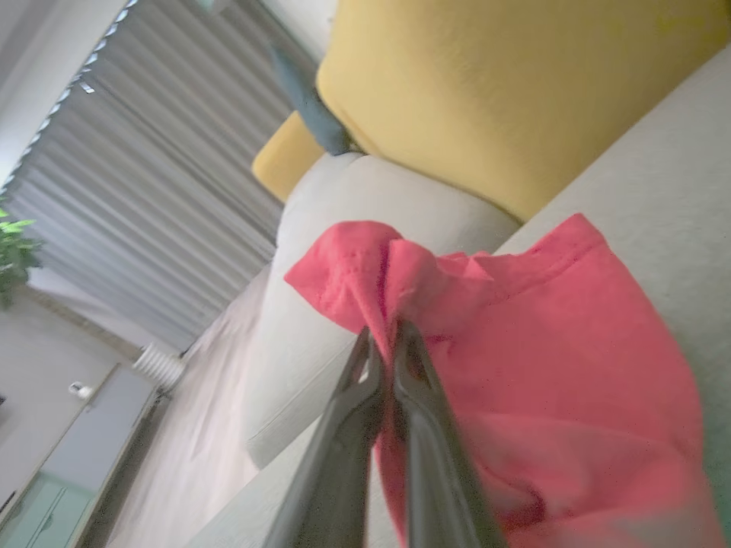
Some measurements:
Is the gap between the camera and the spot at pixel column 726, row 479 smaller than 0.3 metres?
Yes
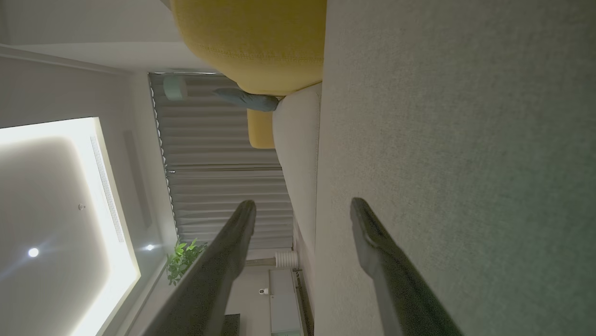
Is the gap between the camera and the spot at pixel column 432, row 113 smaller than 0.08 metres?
No
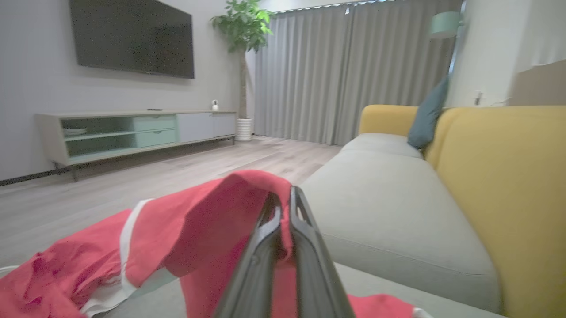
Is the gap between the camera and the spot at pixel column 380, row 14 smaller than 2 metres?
No
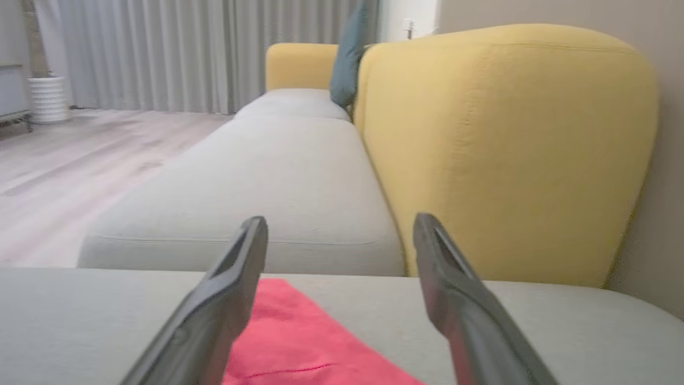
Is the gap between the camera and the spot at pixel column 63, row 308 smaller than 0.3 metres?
No
